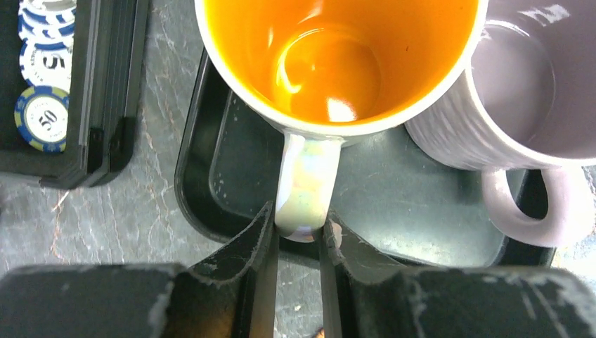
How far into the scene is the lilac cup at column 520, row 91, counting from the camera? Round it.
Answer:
~20 centimeters
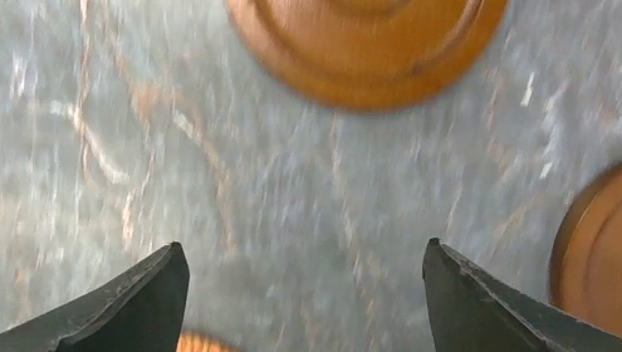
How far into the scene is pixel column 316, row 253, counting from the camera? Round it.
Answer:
~22 centimeters
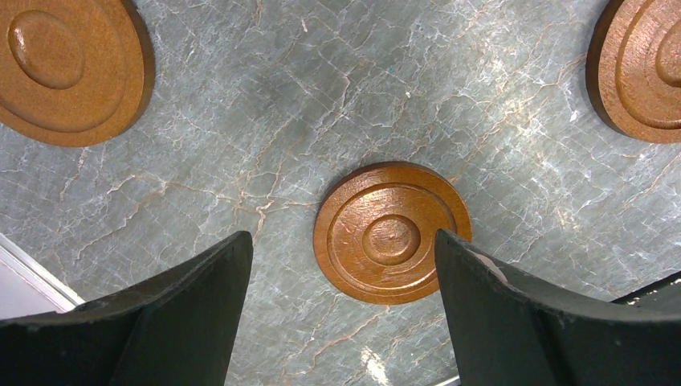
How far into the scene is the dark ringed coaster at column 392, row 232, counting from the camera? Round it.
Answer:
~24 centimeters
